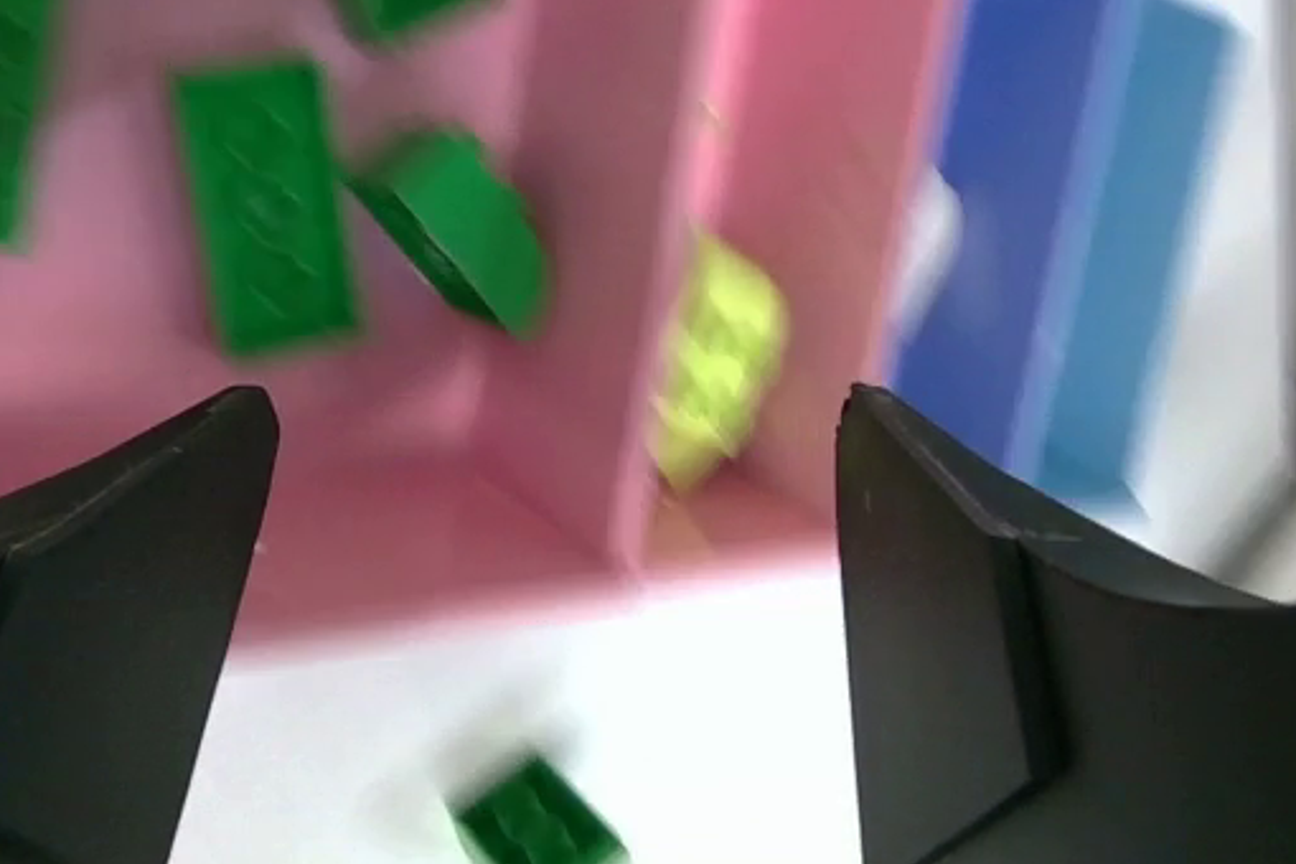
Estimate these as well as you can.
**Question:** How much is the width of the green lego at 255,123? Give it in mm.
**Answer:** roughly 30 millimeters

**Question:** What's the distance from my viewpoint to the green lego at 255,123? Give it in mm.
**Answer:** roughly 208 millimeters

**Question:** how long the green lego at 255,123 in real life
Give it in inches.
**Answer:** roughly 2.3 inches

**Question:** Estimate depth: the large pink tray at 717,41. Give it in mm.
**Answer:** roughly 200 millimeters

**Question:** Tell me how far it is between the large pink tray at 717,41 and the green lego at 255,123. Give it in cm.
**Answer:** roughly 9.6 centimeters

